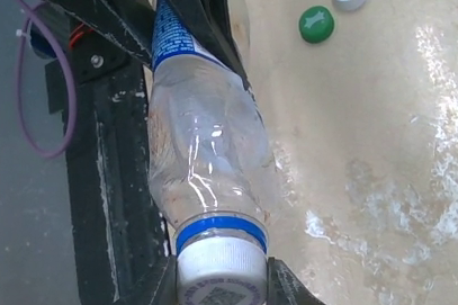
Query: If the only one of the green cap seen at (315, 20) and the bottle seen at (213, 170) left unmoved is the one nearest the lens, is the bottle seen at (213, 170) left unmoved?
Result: Yes.
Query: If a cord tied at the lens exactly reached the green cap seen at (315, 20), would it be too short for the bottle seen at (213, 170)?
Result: No.
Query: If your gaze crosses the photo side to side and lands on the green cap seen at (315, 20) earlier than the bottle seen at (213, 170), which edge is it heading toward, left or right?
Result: Left.
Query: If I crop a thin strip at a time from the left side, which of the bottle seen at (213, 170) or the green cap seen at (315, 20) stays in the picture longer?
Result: The green cap.
